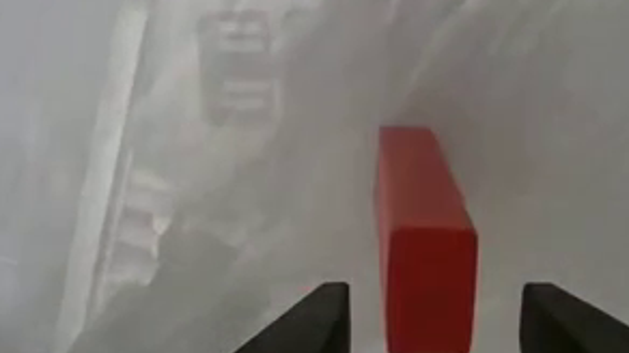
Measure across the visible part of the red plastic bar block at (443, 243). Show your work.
Actual size ≈ 1.7 cm
Edges: (380, 243), (477, 243)
Size in the image = 477 − 380 = 97 px
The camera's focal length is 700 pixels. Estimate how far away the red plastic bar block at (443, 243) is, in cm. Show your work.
Distance from the camera = focal length × actual size ÷ size in the image = 700 × 1.7 ÷ 97 = 12.3 cm
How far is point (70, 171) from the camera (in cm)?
19.7
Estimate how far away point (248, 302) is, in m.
0.210
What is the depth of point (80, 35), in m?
0.184
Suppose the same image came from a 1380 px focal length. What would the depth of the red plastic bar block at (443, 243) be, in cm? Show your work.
Distance from the camera = focal length × actual size ÷ size in the image = 1380 × 1.7 ÷ 97 = 24.2 cm
